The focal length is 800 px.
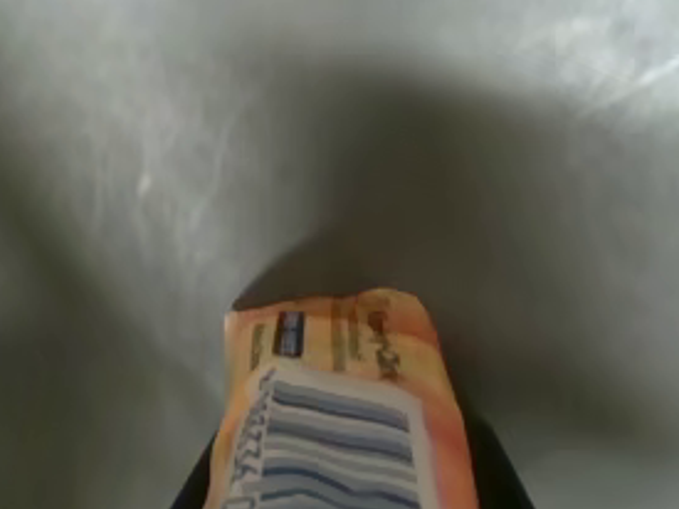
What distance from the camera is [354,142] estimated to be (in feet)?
0.28

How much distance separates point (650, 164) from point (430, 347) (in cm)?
3.0

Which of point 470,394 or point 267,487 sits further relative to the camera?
point 470,394

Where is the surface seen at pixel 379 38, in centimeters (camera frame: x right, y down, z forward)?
(0.4, -2.2, 8.0)

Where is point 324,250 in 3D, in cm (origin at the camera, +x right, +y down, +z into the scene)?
(-0.2, -0.1, 9.0)

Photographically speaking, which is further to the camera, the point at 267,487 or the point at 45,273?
the point at 45,273

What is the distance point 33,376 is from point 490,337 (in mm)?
56

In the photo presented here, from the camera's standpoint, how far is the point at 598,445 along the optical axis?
3.90 inches

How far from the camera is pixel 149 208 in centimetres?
9.0

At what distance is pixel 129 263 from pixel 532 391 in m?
0.05

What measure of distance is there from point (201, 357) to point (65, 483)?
0.03 metres

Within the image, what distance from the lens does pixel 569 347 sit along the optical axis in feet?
0.31

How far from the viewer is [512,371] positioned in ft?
0.31

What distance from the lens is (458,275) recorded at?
9.1 cm

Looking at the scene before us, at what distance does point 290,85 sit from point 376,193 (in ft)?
0.05

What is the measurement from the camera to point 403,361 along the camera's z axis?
0.281 feet

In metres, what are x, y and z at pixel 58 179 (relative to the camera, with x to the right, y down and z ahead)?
(-0.032, -0.008, 0.089)

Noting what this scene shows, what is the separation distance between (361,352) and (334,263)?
0.43 inches

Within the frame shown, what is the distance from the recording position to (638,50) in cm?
7.9

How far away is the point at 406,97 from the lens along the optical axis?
83mm

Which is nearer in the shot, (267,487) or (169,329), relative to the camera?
(267,487)
